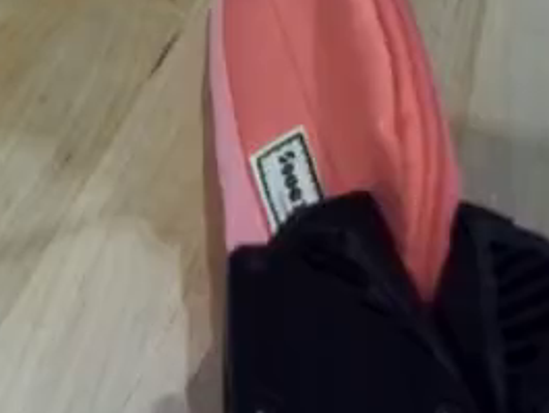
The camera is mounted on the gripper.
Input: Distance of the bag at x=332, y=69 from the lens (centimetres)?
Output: Approximately 21.9 cm.
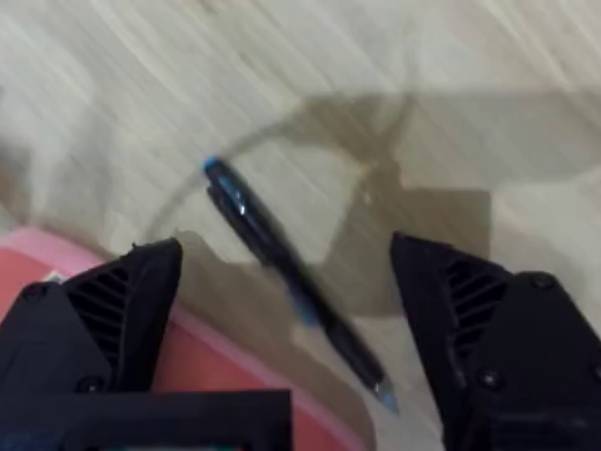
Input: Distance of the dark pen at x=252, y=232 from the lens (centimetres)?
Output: Approximately 20.8 cm.
